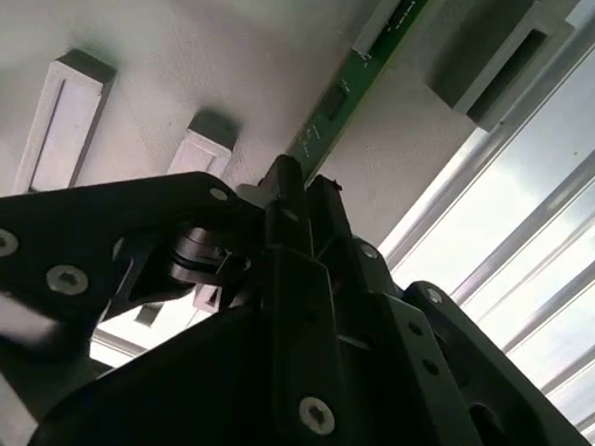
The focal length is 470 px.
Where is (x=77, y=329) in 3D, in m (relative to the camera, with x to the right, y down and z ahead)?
(-0.033, 0.016, 0.068)

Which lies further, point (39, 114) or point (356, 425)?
point (39, 114)

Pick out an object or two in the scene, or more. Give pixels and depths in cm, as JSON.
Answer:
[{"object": "green stick", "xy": [366, 67], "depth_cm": 14.0}]

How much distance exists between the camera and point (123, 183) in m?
0.101

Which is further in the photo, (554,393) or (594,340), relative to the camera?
(554,393)

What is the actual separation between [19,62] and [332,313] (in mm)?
139

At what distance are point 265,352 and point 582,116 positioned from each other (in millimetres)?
159

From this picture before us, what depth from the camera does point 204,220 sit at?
0.109 meters

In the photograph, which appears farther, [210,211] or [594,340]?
[594,340]

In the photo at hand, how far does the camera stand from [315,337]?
0.265 feet

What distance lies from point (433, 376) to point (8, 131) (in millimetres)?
165

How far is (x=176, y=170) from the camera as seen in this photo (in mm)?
164

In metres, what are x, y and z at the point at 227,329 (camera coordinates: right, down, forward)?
(-0.013, 0.019, 0.083)

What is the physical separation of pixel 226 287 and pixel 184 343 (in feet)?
0.125

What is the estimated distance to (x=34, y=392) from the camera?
0.210ft

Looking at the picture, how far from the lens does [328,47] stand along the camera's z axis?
0.502 ft

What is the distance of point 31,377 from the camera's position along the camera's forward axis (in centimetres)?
6.6

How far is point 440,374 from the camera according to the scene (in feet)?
0.282
